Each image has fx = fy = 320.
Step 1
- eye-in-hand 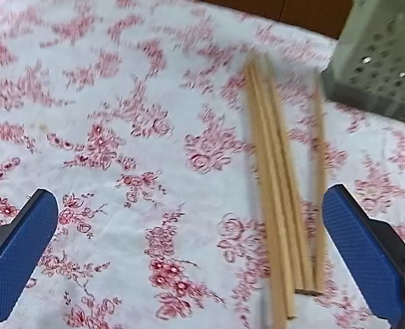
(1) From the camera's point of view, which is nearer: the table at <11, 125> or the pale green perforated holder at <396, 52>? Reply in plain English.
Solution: The table is closer to the camera.
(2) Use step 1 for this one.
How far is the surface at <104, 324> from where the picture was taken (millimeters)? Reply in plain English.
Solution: It's 154 mm away.
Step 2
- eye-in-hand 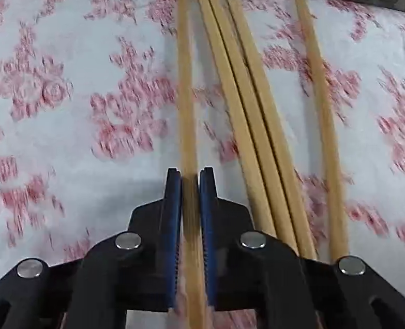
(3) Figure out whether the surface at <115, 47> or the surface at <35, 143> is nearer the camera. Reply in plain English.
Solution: Pretty sure it's the surface at <35, 143>.
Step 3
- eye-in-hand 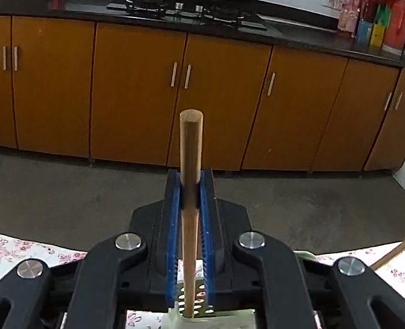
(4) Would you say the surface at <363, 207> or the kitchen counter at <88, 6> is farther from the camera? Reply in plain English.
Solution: Probably the surface at <363, 207>.
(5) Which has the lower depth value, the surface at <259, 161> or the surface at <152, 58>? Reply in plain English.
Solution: The surface at <152, 58>, by the look of it.
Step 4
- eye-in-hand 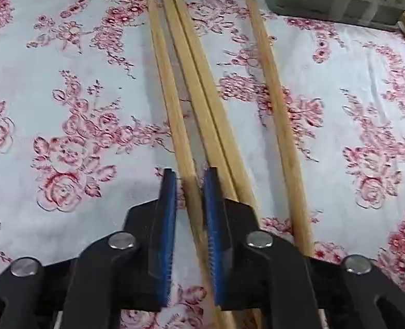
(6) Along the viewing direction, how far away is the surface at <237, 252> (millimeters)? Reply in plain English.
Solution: It's about 84 mm away.
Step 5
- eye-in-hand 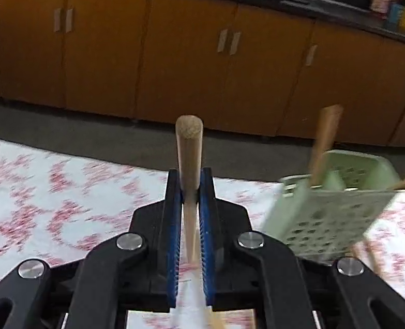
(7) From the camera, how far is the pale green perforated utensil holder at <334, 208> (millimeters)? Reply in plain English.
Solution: Approximately 306 mm.
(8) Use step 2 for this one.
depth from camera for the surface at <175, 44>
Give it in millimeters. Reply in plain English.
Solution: The depth is 164 mm.
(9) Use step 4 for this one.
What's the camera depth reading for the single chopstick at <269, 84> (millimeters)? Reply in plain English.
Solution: 163 mm or so.
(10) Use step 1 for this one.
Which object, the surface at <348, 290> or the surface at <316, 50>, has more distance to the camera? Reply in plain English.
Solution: The surface at <316, 50>, by depth.
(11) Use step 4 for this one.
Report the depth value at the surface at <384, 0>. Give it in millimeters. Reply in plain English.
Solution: Close to 192 mm.
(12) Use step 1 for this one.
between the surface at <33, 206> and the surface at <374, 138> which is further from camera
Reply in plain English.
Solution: My answer is the surface at <374, 138>.
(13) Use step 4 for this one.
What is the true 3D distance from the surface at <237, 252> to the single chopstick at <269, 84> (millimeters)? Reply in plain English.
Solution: Around 106 mm, point to point.
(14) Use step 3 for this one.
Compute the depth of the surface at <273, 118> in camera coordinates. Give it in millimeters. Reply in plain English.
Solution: Roughly 1484 mm from the viewpoint.
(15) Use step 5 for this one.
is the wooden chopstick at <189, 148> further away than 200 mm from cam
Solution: No.
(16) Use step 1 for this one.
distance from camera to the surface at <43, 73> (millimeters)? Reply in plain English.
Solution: 259 mm or so.
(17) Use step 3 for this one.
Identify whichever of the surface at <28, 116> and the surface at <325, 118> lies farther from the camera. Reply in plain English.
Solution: The surface at <325, 118> is the farther one.
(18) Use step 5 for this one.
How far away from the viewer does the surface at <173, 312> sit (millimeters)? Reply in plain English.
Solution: The surface at <173, 312> sits about 307 mm away.
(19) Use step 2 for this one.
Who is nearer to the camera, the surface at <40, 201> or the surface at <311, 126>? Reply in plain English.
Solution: The surface at <40, 201>, it seems.
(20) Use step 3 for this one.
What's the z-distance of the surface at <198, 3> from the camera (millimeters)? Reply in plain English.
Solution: Approximately 1388 mm.
